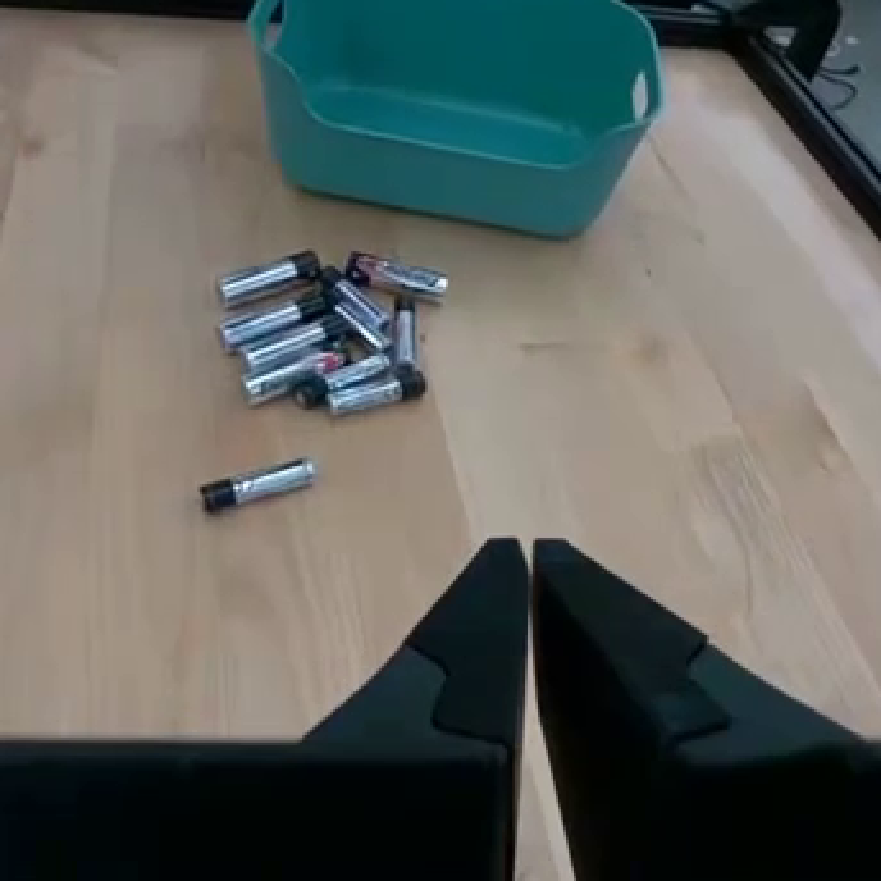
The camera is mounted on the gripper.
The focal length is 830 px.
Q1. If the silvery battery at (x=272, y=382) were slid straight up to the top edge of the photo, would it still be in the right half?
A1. no

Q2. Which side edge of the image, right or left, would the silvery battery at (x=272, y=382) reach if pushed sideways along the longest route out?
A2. right

